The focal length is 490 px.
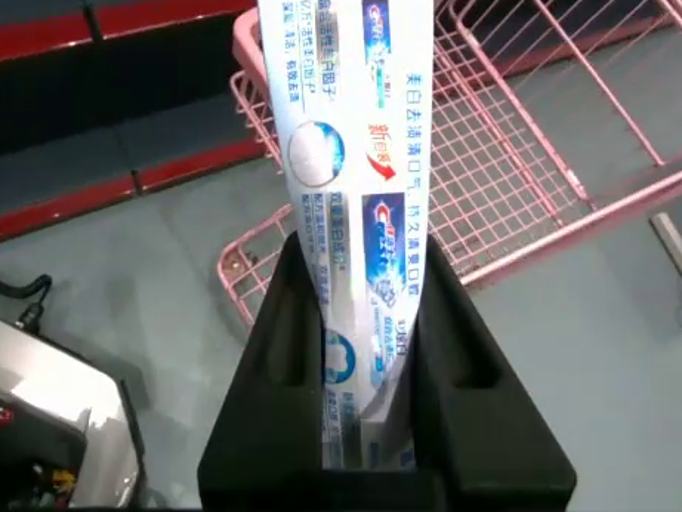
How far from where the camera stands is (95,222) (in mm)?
1038

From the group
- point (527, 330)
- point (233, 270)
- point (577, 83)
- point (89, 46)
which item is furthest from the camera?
point (577, 83)

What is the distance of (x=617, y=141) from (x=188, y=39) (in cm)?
143.6

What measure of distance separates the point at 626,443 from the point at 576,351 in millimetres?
263

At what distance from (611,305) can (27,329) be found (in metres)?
1.388

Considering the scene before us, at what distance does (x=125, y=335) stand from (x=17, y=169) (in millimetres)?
400

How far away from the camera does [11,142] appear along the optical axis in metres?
0.891

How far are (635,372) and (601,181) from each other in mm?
595

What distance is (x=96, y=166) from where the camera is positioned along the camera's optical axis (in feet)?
3.193

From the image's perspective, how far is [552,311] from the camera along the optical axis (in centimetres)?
130.4

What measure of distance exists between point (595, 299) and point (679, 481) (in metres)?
0.510

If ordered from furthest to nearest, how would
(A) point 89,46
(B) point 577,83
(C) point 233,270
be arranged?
(B) point 577,83
(C) point 233,270
(A) point 89,46

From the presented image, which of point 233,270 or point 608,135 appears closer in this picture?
point 233,270

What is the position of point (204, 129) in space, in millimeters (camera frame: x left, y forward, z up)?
(305, 1051, 278)

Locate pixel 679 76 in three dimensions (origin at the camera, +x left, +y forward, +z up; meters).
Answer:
(-1.199, 1.785, 0.641)

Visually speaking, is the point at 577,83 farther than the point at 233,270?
Yes

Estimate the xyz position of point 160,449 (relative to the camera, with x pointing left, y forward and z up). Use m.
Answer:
(0.380, 0.979, -0.403)

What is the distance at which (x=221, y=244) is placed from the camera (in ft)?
3.621

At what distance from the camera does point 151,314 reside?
40.59 inches

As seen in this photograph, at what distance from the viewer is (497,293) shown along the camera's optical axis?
1269 mm

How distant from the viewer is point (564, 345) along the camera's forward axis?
1292 mm

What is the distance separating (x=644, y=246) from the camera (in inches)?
56.34

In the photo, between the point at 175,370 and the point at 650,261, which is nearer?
the point at 175,370
